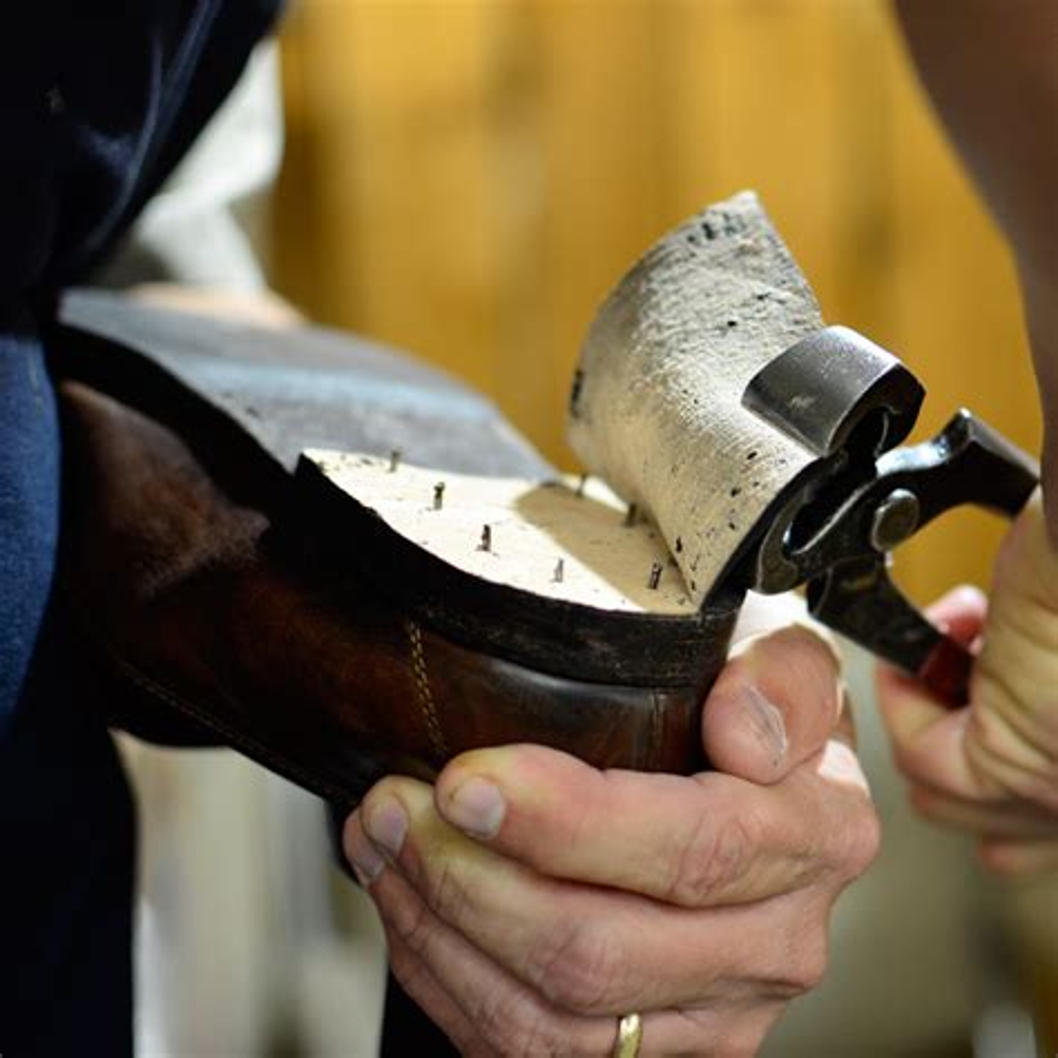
To fit around the metal tool, the fingers should spread 6 centimetres.
A gripper closing on the brown leather shoe @ (322, 576) needs an opening of about 9 centimetres.
The brown leather shoe @ (322, 576) sits 52 centimetres from the camera.
From where the picture was taken, the metal tool is about 51 centimetres away.
